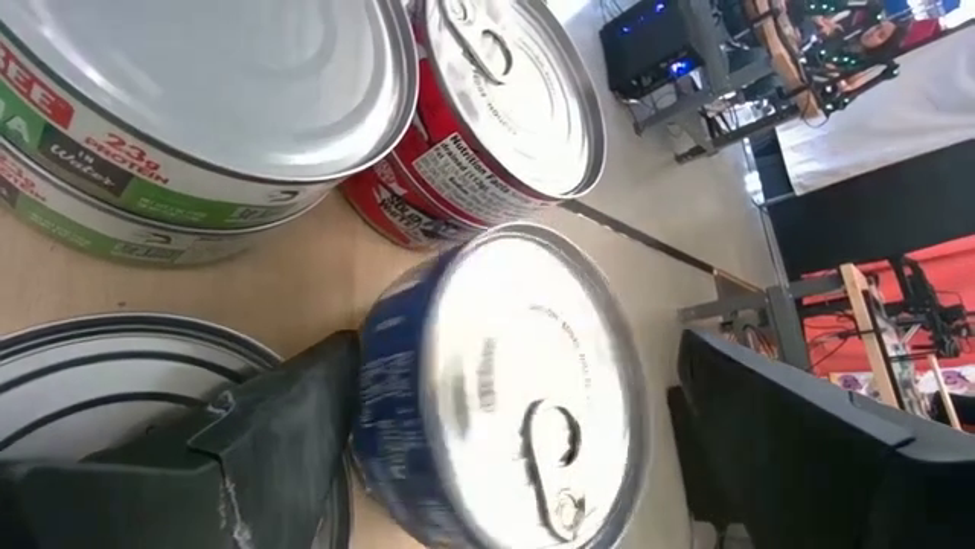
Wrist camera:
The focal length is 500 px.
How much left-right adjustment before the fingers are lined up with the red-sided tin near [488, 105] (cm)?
Should be 1.0 centimetres to the left.
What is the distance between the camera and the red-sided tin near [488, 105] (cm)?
Approximately 15.1 centimetres.
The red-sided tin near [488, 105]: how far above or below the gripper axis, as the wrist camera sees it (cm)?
Offset is 5.0 centimetres up.
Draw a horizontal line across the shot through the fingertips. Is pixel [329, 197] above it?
Yes.
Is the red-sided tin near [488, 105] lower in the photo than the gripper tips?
No.
